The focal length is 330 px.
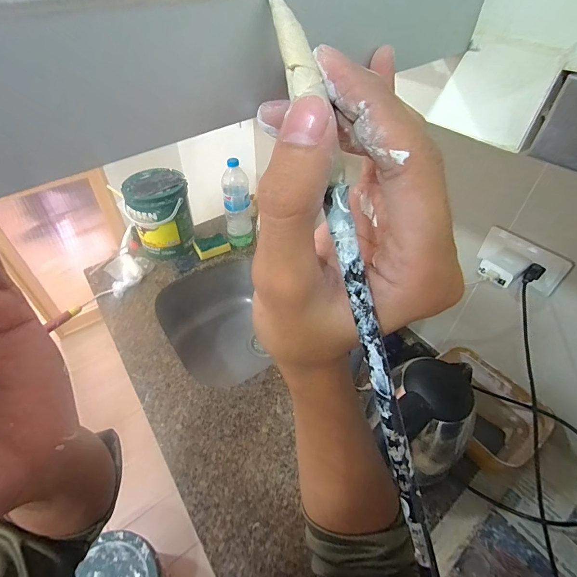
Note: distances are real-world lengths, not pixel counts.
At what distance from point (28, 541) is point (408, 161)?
366mm

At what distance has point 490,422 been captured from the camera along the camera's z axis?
2.306 ft

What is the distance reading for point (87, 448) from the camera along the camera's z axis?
18.6 centimetres

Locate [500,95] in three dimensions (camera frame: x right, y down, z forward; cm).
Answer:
(11.7, -10.8, 18.5)

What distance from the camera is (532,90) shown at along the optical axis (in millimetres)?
172

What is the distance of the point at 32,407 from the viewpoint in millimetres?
142

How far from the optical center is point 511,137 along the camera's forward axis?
0.623ft

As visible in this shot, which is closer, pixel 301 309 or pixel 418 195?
pixel 418 195

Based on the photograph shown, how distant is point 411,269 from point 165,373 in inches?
29.10

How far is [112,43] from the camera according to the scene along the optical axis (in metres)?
0.08

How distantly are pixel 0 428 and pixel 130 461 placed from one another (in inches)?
62.88

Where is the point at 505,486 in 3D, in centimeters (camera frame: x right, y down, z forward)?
(36.3, 33.0, 60.5)

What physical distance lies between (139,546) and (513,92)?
133.1 cm

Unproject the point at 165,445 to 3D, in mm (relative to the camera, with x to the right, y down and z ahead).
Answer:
(-236, 297, 649)

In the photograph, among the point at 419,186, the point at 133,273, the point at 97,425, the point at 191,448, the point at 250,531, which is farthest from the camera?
the point at 97,425

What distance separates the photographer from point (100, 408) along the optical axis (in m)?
1.59

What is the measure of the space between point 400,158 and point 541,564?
2.235 ft

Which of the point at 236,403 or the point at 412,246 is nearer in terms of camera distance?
the point at 412,246

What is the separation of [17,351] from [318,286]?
0.13 metres

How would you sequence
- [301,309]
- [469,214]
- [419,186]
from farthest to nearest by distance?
[469,214] → [301,309] → [419,186]

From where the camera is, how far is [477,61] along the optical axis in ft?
0.60

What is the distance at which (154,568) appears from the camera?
0.99 metres

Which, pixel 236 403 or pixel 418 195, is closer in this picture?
pixel 418 195
